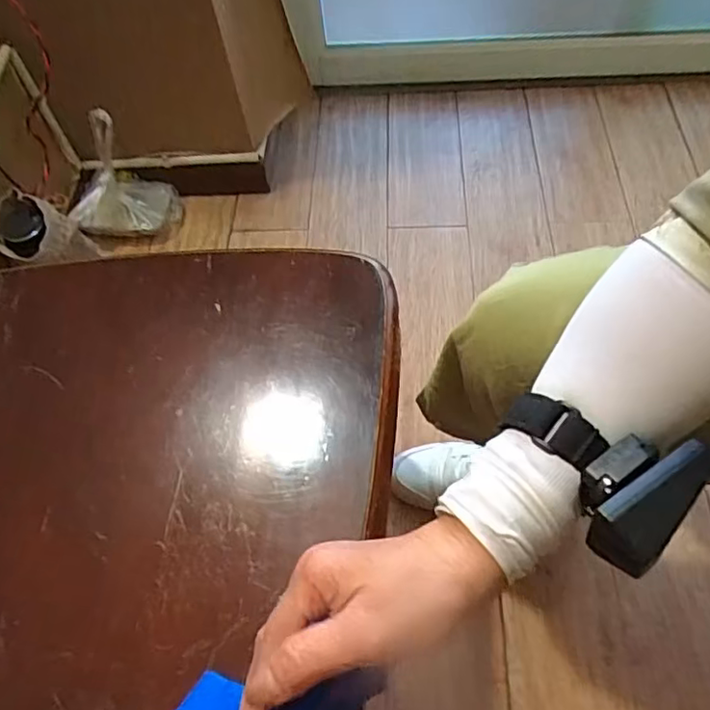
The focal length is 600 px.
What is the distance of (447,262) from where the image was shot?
1051 millimetres

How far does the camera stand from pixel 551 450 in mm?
305

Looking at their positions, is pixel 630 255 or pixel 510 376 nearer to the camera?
pixel 630 255

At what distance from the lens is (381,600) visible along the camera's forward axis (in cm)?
27.6

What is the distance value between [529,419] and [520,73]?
3.967 ft

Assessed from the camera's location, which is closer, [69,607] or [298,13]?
[69,607]

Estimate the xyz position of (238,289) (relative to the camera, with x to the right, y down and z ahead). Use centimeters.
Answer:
(-9.9, -5.6, 51.2)

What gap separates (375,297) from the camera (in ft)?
1.642

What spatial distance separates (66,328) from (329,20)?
0.985 metres

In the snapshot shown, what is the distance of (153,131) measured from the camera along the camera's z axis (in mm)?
1106

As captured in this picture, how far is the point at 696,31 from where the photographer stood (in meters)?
1.245

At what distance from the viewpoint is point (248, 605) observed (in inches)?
15.50

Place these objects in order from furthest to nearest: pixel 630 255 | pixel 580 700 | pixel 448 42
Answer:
pixel 448 42 > pixel 580 700 > pixel 630 255

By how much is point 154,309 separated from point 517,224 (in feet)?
2.551

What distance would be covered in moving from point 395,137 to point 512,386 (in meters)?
0.927

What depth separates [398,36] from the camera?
1.273m

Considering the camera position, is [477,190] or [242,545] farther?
[477,190]

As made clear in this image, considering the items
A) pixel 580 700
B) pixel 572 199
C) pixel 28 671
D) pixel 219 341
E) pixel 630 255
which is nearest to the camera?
pixel 630 255

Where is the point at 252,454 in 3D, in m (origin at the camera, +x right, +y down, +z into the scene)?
(-0.074, 0.072, 0.442)

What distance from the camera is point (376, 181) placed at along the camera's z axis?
1.151 meters

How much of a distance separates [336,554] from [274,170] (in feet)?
3.353

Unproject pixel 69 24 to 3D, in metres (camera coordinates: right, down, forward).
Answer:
(-0.440, -0.510, 0.925)
